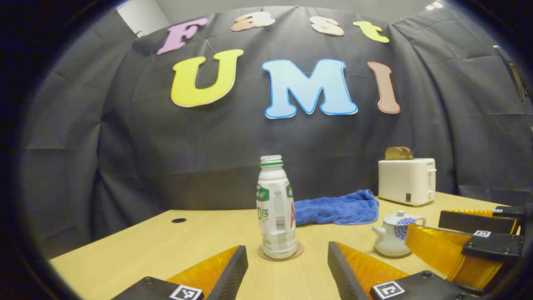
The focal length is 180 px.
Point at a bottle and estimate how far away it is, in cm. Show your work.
Location: (274, 212)
Opposite edges: (257, 209), (293, 204)
Size in the image = √((293 - 257)² + (209 - 204)²) = 36 px
Actual size ≈ 5.8 cm
Depth = focal length · actual size / size in the image = 180 · 5.8 / 36 = 29.0 cm
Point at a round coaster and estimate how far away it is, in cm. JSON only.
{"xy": [265, 257], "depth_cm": 30.7}
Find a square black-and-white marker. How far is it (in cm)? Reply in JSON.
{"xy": [389, 289], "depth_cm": 5.9}
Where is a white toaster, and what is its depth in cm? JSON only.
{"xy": [406, 176], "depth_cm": 49.9}
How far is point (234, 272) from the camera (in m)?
0.104
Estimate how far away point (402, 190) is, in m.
0.518
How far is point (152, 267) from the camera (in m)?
0.223
